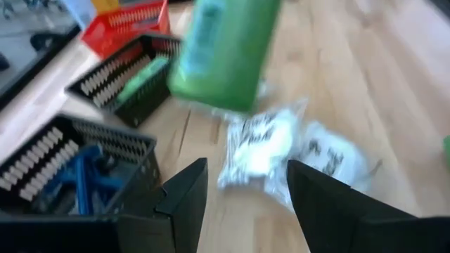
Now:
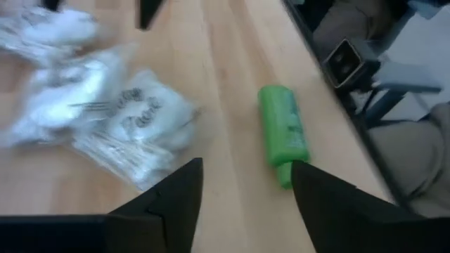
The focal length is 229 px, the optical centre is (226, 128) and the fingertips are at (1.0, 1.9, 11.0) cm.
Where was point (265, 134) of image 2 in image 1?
out of view
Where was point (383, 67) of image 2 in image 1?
out of view
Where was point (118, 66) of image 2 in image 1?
[297, 120]
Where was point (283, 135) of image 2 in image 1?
out of view
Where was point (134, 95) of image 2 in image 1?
[312, 145]
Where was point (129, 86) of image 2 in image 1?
[306, 138]
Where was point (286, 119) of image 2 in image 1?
out of view
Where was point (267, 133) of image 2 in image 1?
out of view
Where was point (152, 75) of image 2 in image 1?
[321, 126]
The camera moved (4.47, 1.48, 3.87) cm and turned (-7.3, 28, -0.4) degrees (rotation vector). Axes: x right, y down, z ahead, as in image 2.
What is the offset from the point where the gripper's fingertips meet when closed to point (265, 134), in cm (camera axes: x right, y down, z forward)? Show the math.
Match in image 1: out of view, so can't triangulate
Depth by eye ≈ 20.1 cm
Right of the camera = (x − centre x) × depth / focal length = (265 − 226) × 20.1 / 229 = 3.4 cm
Down from the camera = (y − centre y) × depth / focal length = (134 − 128) × 20.1 / 229 = 0.5 cm
Offset = (right, down, depth) − fingertips = (3.4, 0.5, 20.1) − (1.0, 1.9, 11.0) = (2.4, -1.4, 9.1) cm
If I closed now, would that point be between the fingertips? no
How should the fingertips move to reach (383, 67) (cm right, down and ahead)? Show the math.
Match in image 1: out of view, so can't triangulate
Depth by eye ≈ 25.4 cm
Right of the camera ≈ 17.7 cm
Down from the camera ≈ -6.9 cm
Offset = (right, down, depth) − fingertips = (17.7, -6.9, 25.4) − (1.0, 1.9, 11.0) = (16.7, -8.8, 14.4) cm
If I closed now, would that point be between the fingertips? no
